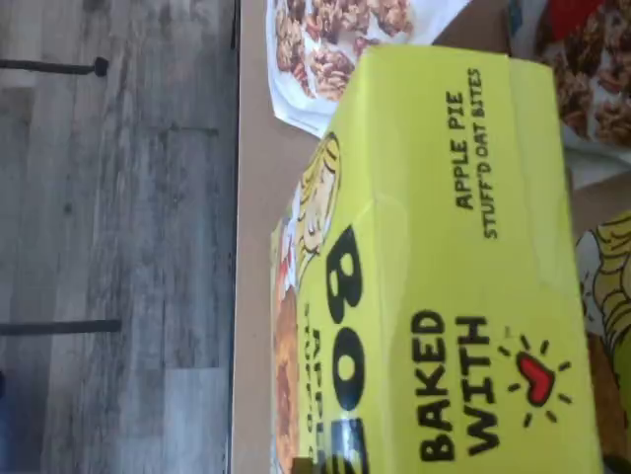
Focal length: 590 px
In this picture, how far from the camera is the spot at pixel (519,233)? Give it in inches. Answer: 5.1in
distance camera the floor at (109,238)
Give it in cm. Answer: 99.5cm
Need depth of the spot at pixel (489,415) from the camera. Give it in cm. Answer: 11.7cm
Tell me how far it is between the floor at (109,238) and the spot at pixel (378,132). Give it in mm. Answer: 938mm
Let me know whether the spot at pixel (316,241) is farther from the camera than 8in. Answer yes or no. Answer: no
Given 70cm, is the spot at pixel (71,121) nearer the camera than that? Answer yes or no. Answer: no
